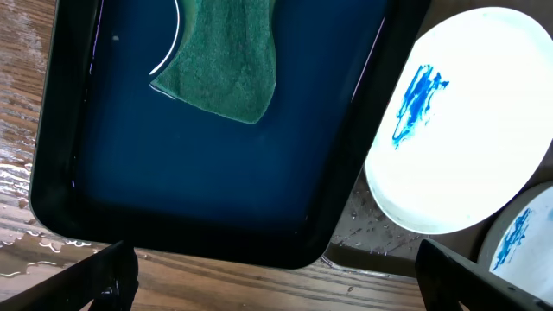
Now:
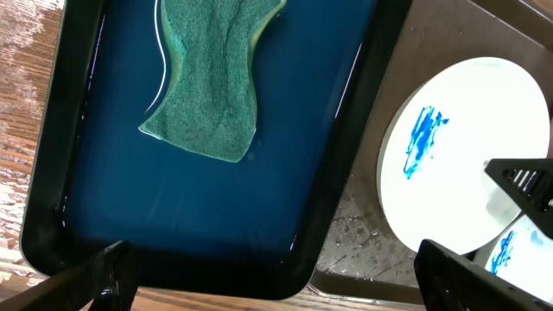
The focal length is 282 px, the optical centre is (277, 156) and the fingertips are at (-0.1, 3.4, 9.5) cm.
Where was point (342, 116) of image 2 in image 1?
[368, 76]
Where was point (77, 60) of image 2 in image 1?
[83, 7]
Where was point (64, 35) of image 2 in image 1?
out of view
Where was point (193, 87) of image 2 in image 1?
[210, 39]
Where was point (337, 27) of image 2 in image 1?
out of view
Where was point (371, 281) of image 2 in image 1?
[385, 255]
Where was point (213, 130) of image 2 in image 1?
[230, 87]
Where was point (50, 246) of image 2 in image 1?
[60, 207]
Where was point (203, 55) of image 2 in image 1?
[220, 2]
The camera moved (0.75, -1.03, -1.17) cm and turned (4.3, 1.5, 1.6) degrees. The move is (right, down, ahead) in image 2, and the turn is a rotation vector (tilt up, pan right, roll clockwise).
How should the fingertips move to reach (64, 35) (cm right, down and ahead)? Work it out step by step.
In image 1: out of view, so can't triangulate
Depth ≈ 14.7 cm
Right of the camera ≈ -11.3 cm
Down from the camera ≈ -6.4 cm
From the fingertips = (right, down, depth) − fingertips = (-11.3, -6.4, 14.7) − (-0.1, 3.4, 9.5) = (-11.2, -9.8, 5.2) cm
Would the fingertips close on that exact spot? no
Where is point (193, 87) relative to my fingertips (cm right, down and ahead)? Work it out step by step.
In image 1: (210, 39)
Lens distortion: small
With the camera's turn undone = (210, 39) rotated by (-4.3, -1.5, -1.6) degrees = (201, 64)
Disparity in y = 64 − 87 = -23 px
Pixels from centre = 64 − 156 = -92 px
Depth = (focal length × move down − pixels from centre × move ahead) ÷ disparity = (282 × (-1.03) − (-92) × (-1.17)) ÷ (-23) = (-290.46 − 107.64) ÷ (-23) = -398.1 ÷ (-23) = 17.3 cm
Right of the camera = (x − centre x) × depth ÷ focal length = (193 − 277) × 17.3 ÷ 282 = -5.2 cm
Down from the camera = (y − centre y) × depth ÷ focal length = (87 − 156) × 17.3 ÷ 282 = -4.2 cm
From the fingertips = (right, down, depth) − fingertips = (-5.2, -4.2, 17.3) − (-0.1, 3.4, 9.5) = (-5.1, -7.6, 7.8) cm
Would the fingertips close on that exact spot? no
